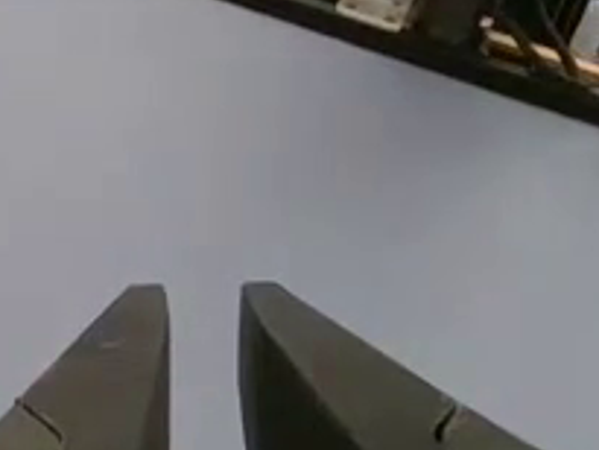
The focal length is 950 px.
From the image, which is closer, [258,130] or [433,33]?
[258,130]

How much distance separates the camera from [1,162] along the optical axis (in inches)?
16.80

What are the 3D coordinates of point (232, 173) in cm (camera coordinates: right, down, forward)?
(-3.6, -2.6, 48.7)

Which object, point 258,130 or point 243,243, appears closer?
point 243,243

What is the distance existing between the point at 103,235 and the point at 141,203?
0.039m

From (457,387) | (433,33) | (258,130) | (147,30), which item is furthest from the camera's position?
(433,33)

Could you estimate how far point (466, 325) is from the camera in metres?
0.436

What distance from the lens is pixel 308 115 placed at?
586 mm

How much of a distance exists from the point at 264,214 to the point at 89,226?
0.306 feet

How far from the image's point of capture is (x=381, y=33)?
734 millimetres

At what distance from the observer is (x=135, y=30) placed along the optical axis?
619 millimetres

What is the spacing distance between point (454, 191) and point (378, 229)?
8.3 centimetres

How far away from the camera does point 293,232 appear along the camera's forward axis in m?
0.456

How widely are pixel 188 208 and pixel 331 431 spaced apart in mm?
374

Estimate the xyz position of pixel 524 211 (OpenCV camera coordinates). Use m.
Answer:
(0.120, -0.008, 0.556)

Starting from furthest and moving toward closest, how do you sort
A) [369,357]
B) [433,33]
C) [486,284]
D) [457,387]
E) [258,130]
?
[433,33]
[258,130]
[486,284]
[457,387]
[369,357]

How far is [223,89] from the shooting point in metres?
0.579

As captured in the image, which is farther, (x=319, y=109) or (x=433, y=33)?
(x=433, y=33)

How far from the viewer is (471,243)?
504mm

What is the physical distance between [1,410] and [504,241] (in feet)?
0.991

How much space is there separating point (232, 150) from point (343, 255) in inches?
3.81

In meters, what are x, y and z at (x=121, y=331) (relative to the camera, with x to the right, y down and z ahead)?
(-0.017, 0.010, 0.089)

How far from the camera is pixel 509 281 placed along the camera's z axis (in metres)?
0.480
